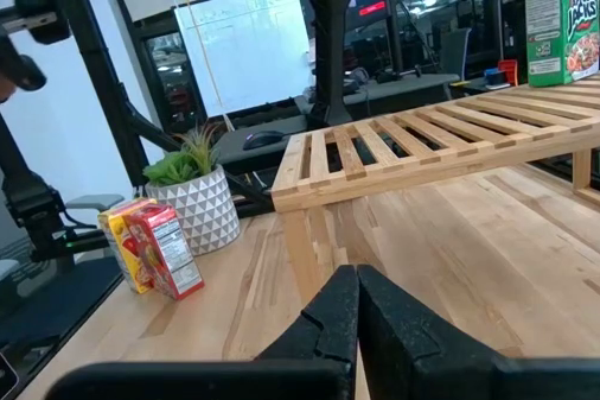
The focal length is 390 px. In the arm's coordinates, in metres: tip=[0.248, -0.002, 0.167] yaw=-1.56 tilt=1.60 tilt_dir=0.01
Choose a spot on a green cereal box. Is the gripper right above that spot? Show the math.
Green cereal box: at (561, 19)
Going straight down, the gripper lands: below the image
Offset right in the image ≈ 0.251 m
Offset up in the image ≈ 0.339 m
Image right, in the arm's axes = (cos(yaw), sin(yaw)) = (cos(-1.56), sin(-1.56)) = (0.011, -1.000)
Image up, in the arm's axes = (-sin(yaw), cos(yaw)) = (1.000, 0.011)
Move = offset right × image right + offset up × image up = 0.251 × (0.011, -1.000) + 0.339 × (1.000, 0.011) = (0.342, -0.247) m
New position = tip + move = (0.248, -0.002) + (0.342, -0.247) = (0.590, -0.249) m
Length of the move = √(0.342² + (-0.247)²) = 0.422 m
Lined up (within 0.02 m)? 0.422 ≥ 0.02, so no
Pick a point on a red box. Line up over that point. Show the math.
Red box: at (153, 221)
Going straight down, the gripper lands: below the image
Offset right in the image ≈ -0.244 m
Offset up in the image ≈ 0.356 m
Image right, in the arm's axes = (cos(yaw), sin(yaw)) = (cos(-1.56), sin(-1.56)) = (0.011, -1.000)
Image up, in the arm's axes = (-sin(yaw), cos(yaw)) = (1.000, 0.011)
Move = offset right × image right + offset up × image up = -0.244 × (0.011, -1.000) + 0.356 × (1.000, 0.011) = (0.353, 0.248) m
New position = tip + move = (0.248, -0.002) + (0.353, 0.248) = (0.601, 0.246) m
Length of the move = √(0.353² + 0.248²) = 0.431 m
Lined up already (within 0.02 m)? 0.431 ≥ 0.02, so no
